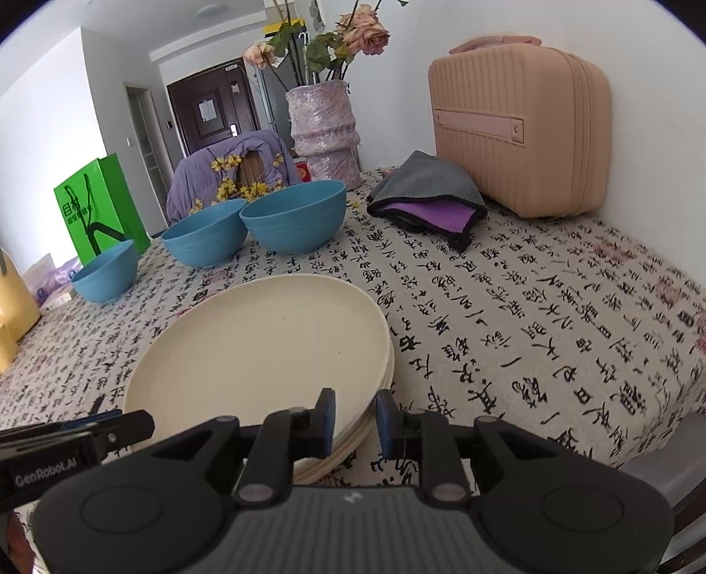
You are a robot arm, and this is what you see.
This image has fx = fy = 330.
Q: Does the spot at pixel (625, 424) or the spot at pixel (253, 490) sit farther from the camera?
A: The spot at pixel (625, 424)
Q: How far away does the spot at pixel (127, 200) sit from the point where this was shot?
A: 61.1 cm
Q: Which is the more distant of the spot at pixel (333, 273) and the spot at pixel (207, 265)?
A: The spot at pixel (207, 265)
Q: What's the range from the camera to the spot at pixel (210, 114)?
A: 371.1 cm
